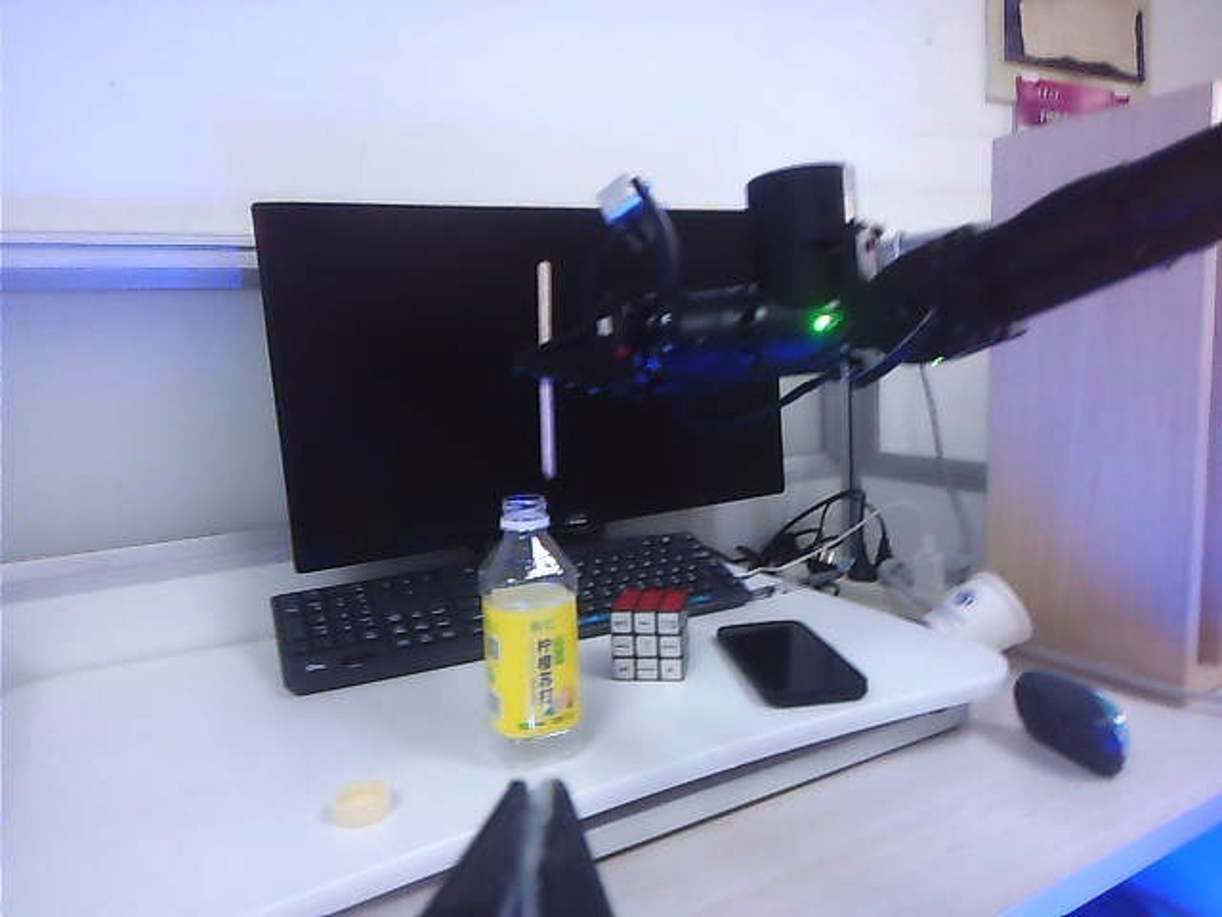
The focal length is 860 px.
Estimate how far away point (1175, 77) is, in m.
1.76
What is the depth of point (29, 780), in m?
0.58
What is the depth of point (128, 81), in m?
0.81
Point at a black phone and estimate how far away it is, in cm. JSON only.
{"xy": [795, 669], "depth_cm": 68.2}
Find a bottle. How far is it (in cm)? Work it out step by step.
Position in the image: (527, 577)
Edge pixels: (524, 495), (534, 758)
Span in the image = sqrt((534 - 524)**2 + (758 - 495)**2) = 263 px
Real span ~ 18.1 cm
Depth = focal length * real span / span in the image = 860 * 18.1 / 263 = 59.2 cm
